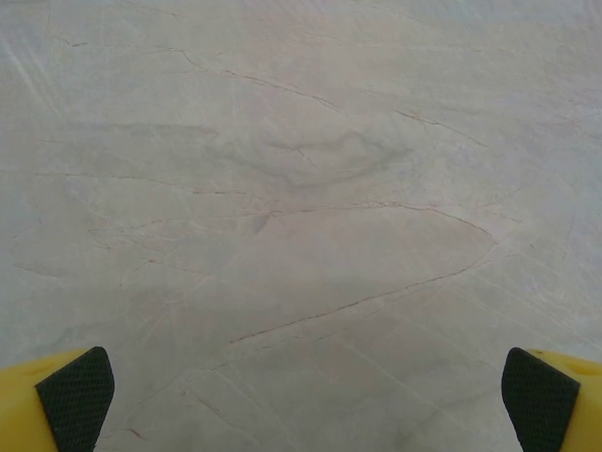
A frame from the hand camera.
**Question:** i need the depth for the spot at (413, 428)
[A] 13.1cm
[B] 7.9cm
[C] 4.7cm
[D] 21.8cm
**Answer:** A

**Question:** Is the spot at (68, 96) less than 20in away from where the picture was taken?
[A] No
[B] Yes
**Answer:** B

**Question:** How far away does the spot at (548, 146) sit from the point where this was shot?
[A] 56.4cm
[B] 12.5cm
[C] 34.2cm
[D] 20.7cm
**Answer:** D

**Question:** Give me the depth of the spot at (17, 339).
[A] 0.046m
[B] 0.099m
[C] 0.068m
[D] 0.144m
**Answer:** D

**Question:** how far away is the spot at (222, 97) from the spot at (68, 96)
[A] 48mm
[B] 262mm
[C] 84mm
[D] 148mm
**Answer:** C

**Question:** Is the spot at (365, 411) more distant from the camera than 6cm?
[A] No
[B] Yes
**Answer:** B

